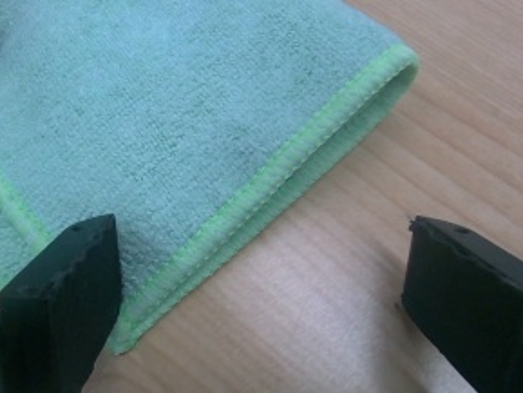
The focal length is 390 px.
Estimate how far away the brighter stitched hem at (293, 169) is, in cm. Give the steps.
Actual span: about 10.1 cm
Edge pixels: (113, 345), (414, 52)
Apparent span = sqrt((414 - 113)^2 + (345 - 52)^2) = 420 px
Distance = focal length * actual span / apparent span = 390 * 10.1 / 420 = 9.4 cm
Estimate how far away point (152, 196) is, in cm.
9.6
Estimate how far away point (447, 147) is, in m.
0.123
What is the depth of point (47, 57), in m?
0.120
